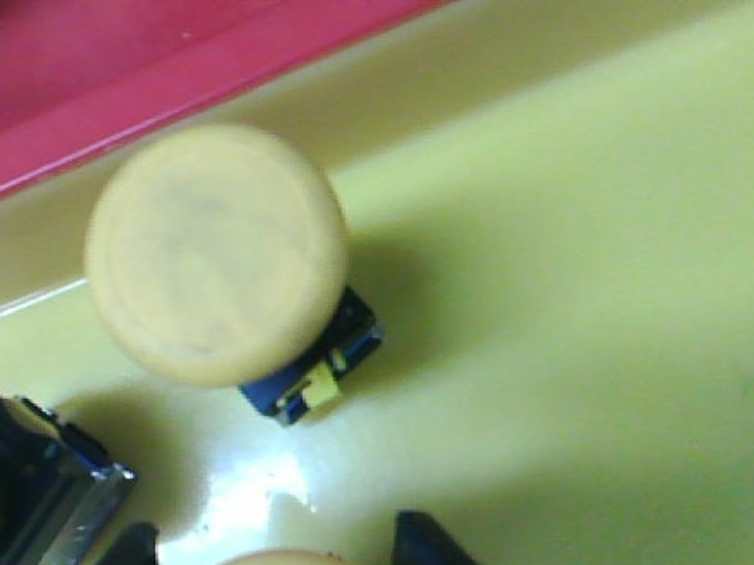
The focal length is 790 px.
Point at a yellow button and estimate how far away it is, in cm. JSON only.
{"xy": [218, 260], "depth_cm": 11.1}
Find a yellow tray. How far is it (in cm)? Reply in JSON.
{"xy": [559, 172], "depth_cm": 18.1}
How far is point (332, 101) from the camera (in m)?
0.172
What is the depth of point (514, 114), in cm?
18.5
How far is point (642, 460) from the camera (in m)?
0.170
